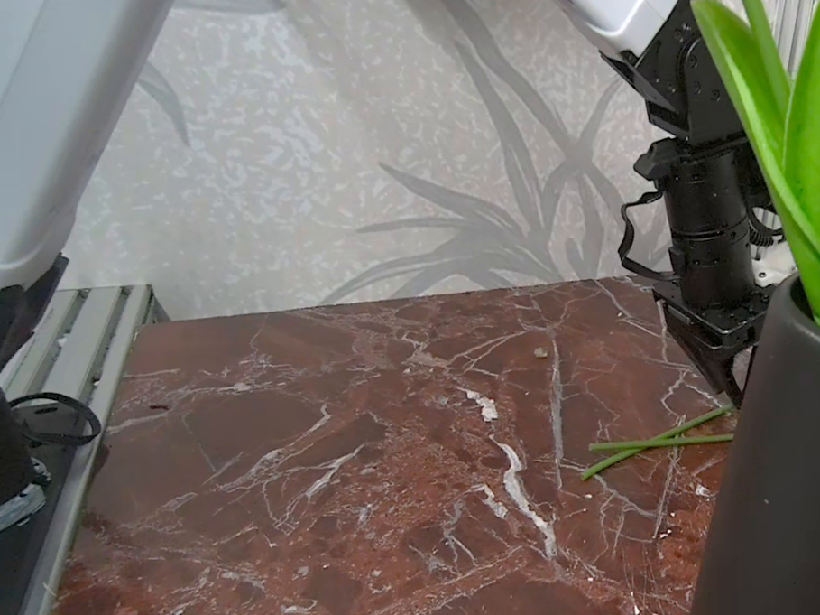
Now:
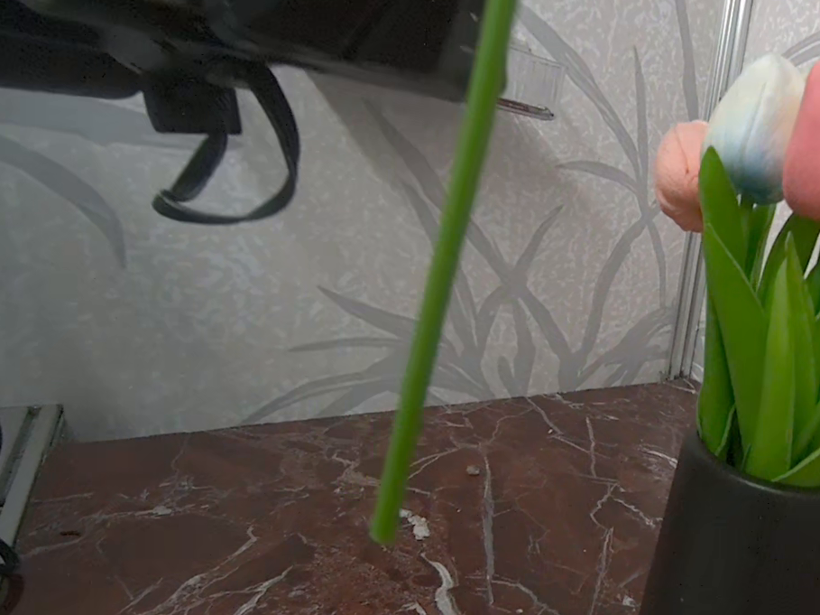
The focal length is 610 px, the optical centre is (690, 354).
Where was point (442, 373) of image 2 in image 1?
[509, 255]
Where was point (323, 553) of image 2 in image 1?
[393, 432]
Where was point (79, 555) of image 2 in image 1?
[167, 428]
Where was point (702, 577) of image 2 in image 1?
[792, 473]
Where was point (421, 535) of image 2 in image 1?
[490, 416]
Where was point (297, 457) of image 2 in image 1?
[368, 337]
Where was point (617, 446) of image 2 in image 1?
hidden
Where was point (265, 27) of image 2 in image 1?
moved
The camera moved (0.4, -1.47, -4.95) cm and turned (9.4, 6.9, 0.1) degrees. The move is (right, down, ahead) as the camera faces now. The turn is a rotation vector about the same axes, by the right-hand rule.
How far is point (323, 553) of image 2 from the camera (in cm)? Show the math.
In image 1: (393, 432)
Lens distortion: small, but non-square pixels can throw off triangulation
Depth ≈ 45.3 cm
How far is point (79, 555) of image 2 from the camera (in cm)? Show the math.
In image 1: (167, 428)
Lens distortion: small, but non-square pixels can throw off triangulation
Depth ≈ 41.0 cm
